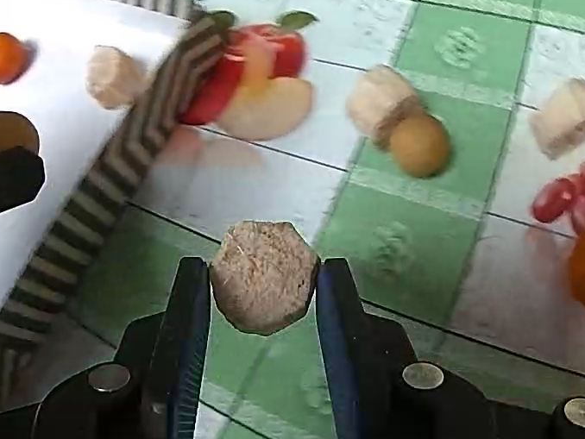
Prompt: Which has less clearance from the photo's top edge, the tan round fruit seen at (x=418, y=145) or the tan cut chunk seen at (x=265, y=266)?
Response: the tan round fruit

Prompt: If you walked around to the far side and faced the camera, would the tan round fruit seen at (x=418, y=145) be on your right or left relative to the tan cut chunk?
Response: left

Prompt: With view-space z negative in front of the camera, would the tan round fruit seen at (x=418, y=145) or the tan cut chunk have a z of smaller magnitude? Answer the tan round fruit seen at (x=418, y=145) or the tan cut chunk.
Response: the tan cut chunk

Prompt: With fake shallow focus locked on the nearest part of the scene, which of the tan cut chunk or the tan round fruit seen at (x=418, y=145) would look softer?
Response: the tan round fruit

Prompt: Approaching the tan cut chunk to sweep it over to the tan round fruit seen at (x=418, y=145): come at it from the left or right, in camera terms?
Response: left

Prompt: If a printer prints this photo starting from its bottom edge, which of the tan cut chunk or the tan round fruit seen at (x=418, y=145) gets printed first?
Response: the tan cut chunk

